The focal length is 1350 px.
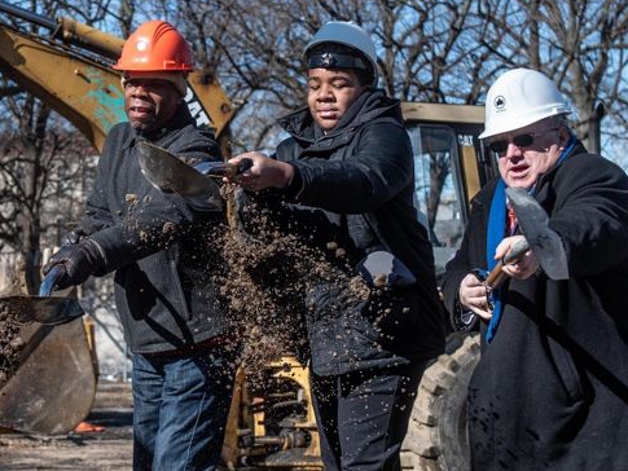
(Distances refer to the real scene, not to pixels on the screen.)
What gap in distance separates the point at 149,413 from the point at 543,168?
1497 millimetres

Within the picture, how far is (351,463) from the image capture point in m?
4.19

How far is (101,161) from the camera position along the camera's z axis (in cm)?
471

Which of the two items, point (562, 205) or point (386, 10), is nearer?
point (562, 205)

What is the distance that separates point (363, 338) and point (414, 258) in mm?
344

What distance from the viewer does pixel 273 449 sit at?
28.6 ft

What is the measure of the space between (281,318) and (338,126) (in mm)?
650

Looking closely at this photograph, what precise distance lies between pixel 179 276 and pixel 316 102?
2.42 ft

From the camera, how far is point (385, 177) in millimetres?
4056

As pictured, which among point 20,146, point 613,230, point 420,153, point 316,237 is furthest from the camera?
point 20,146

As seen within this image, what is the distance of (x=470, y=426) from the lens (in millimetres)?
4006

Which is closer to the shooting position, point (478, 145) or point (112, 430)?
point (478, 145)

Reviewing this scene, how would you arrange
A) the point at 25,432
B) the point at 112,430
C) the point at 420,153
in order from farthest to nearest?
1. the point at 112,430
2. the point at 420,153
3. the point at 25,432

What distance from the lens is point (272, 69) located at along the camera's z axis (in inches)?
938

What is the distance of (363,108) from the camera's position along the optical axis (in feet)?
14.3

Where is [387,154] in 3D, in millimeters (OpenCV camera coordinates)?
(222, -245, 4135)

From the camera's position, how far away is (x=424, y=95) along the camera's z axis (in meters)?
23.3

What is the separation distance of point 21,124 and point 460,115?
17.7 m

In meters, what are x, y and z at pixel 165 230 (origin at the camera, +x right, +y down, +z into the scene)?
(-0.46, -0.01, 4.13)

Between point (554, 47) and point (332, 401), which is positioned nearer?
point (332, 401)

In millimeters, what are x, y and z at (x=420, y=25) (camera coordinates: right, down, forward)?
(1740, -3470, 22632)

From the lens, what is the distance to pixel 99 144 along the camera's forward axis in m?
10.1

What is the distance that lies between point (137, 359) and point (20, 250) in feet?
74.0
